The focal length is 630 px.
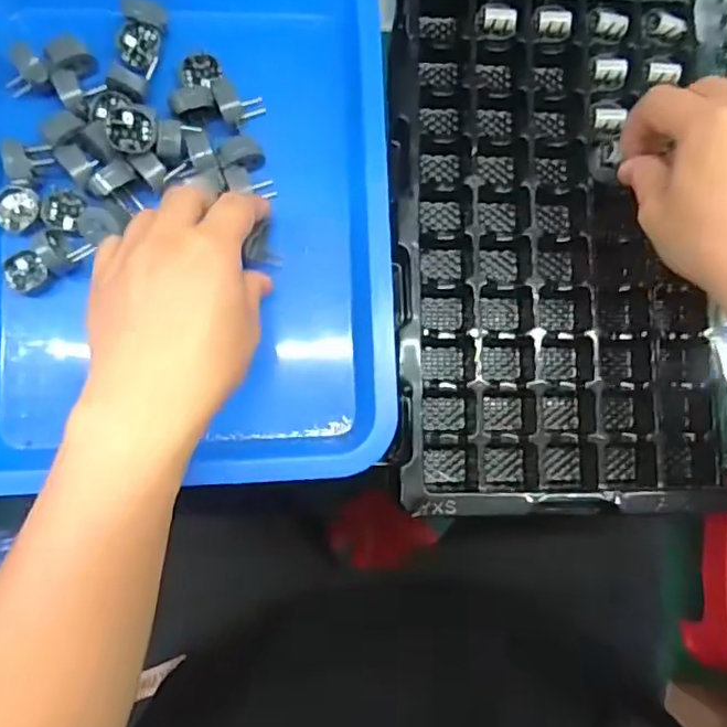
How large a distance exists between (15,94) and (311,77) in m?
0.190

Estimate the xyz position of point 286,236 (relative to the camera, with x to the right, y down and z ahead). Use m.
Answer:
(-0.054, -0.091, 0.452)

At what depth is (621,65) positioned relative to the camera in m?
0.411

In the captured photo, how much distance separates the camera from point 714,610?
40.53 inches

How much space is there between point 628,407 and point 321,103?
0.981 feet

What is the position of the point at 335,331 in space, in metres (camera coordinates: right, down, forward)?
(-0.019, -0.023, 0.448)

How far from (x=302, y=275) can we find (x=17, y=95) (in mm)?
212

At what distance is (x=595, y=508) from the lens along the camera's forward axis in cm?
39.6

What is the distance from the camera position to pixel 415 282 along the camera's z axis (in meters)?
0.387

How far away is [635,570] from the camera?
20.18 inches

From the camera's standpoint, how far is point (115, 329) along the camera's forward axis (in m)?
0.309

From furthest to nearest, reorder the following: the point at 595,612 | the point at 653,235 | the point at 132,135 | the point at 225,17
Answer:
the point at 595,612, the point at 225,17, the point at 132,135, the point at 653,235

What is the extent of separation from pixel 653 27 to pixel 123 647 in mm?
500

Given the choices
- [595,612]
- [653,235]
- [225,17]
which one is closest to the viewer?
[653,235]

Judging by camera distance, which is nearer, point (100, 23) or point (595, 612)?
point (100, 23)

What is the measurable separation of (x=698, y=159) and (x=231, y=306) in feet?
0.815

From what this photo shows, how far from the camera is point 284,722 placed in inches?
12.80

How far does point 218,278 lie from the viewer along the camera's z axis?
31.4 cm

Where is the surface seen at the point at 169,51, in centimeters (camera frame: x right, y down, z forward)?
(-12.6, -20.5, 41.7)

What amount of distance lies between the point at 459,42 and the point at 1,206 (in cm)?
30.9

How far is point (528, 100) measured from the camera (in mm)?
404

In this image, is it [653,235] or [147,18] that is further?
[147,18]
